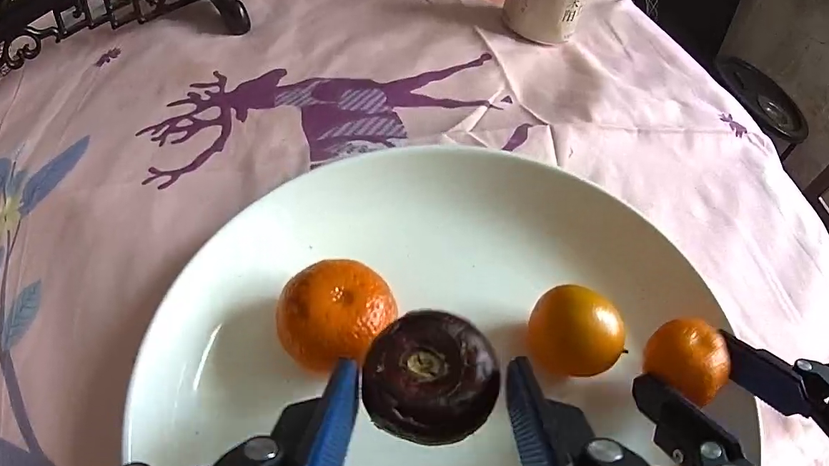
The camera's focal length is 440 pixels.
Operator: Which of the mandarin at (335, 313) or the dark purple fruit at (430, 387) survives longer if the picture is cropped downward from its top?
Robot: the dark purple fruit
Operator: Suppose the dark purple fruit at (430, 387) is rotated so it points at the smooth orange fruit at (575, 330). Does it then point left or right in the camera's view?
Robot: right
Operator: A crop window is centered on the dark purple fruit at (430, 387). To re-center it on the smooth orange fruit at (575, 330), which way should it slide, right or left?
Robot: right
